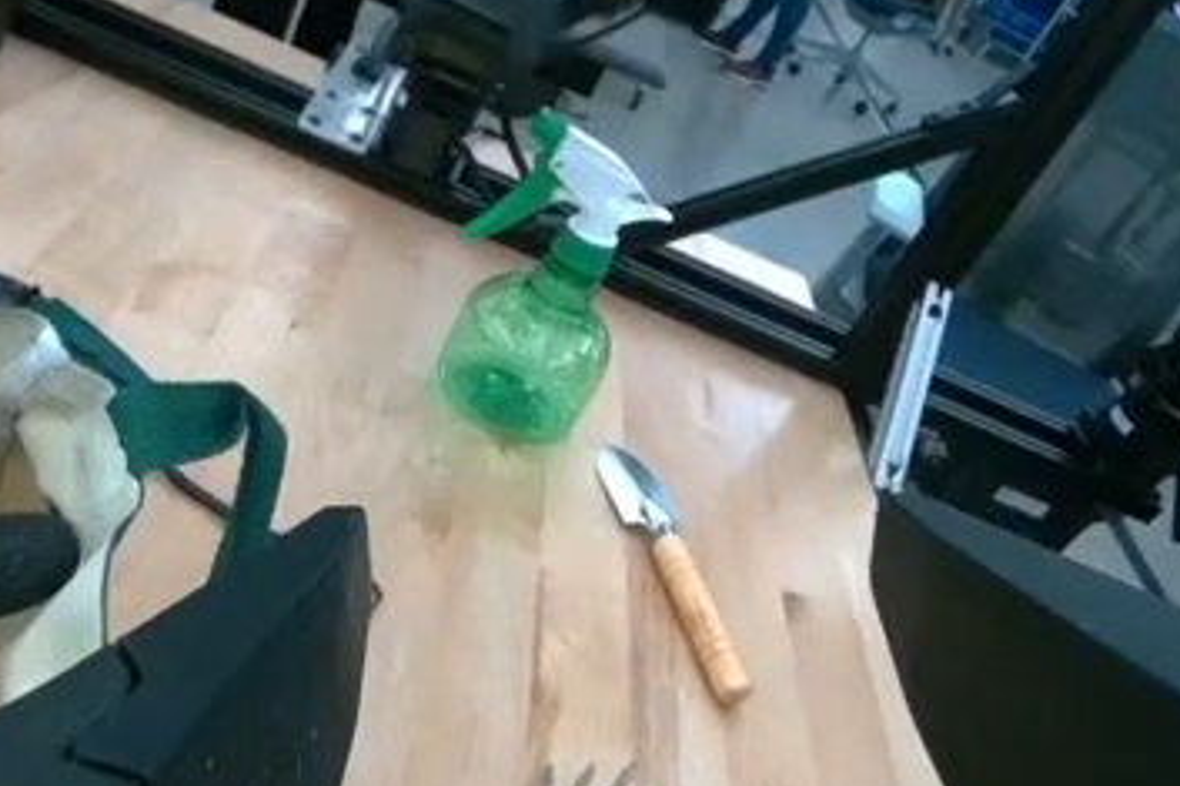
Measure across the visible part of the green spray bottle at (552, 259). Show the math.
Physical span ≈ 16.4 cm
Opposite edges: (484, 427), (599, 146)
Span in pixels = sqrt((599 - 484)^2 + (427 - 146)^2) = 304 px
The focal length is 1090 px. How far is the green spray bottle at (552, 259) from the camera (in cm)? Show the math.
Distance from the camera = focal length * physical span / span in pixels = 1090 * 16.4 / 304 = 58.8 cm
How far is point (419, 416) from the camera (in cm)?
57.6
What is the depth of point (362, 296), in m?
0.646
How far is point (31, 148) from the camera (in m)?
0.621
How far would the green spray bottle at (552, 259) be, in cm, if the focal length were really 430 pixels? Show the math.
Distance from the camera = focal length * physical span / span in pixels = 430 * 16.4 / 304 = 23.2 cm
